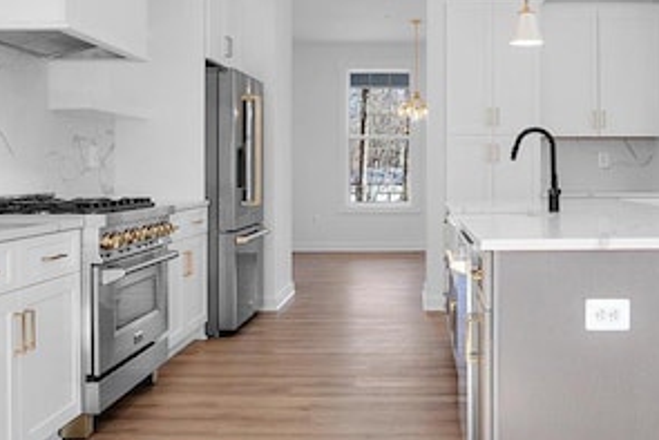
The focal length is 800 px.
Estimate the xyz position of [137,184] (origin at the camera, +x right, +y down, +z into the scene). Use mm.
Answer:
(-1184, -236, 5164)

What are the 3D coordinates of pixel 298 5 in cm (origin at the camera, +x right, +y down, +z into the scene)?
(-30, -214, 788)

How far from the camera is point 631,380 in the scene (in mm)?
2196

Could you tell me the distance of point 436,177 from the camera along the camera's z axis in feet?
20.2

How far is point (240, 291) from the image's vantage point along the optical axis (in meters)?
5.41

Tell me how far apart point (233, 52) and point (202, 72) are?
58 centimetres

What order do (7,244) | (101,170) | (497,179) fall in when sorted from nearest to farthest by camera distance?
(7,244) < (101,170) < (497,179)

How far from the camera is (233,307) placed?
17.4 ft

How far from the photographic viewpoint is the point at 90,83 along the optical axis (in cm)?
428

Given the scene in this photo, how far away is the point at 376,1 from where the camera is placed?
7.58 metres

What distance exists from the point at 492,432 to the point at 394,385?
181 centimetres

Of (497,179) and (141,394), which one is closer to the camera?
(141,394)

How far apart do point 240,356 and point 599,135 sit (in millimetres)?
3448

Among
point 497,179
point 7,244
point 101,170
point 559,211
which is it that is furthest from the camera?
point 497,179

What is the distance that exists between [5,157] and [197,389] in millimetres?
1435

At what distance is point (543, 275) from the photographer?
220cm

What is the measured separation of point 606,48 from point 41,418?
16.5 feet

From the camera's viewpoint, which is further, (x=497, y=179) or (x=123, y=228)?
(x=497, y=179)

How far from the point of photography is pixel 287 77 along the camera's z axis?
21.4 feet

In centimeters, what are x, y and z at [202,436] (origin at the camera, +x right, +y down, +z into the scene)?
(-50, 87, 340)

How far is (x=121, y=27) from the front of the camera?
387 centimetres

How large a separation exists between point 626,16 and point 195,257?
3.94 meters

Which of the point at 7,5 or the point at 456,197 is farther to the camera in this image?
the point at 456,197
